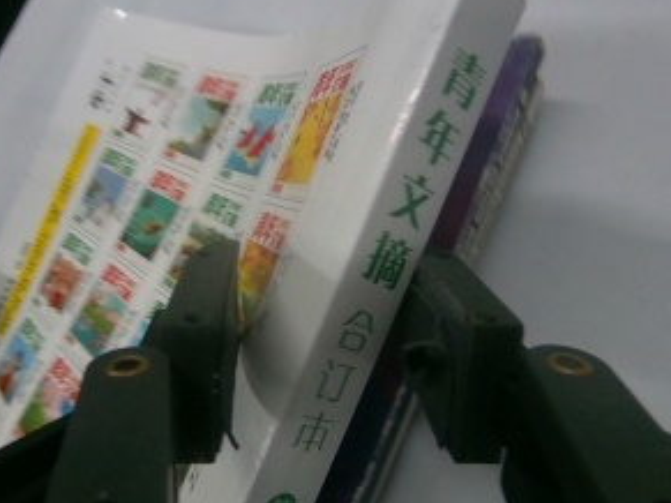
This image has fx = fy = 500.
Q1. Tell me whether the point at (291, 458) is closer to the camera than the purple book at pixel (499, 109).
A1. yes

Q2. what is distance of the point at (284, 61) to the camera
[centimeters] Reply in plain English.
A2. From the viewpoint of this photo, the point at (284, 61) is 17.1cm away.

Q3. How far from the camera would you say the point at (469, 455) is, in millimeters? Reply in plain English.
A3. In camera coordinates, the point at (469, 455) has a depth of 77mm.

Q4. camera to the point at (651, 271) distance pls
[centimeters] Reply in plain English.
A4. The point at (651, 271) has a depth from the camera of 12.4cm.

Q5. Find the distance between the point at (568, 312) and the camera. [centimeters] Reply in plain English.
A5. The point at (568, 312) sits 12.9cm from the camera.

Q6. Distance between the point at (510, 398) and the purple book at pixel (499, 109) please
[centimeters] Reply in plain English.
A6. Between the point at (510, 398) and the purple book at pixel (499, 109), the distance is 8.8cm.

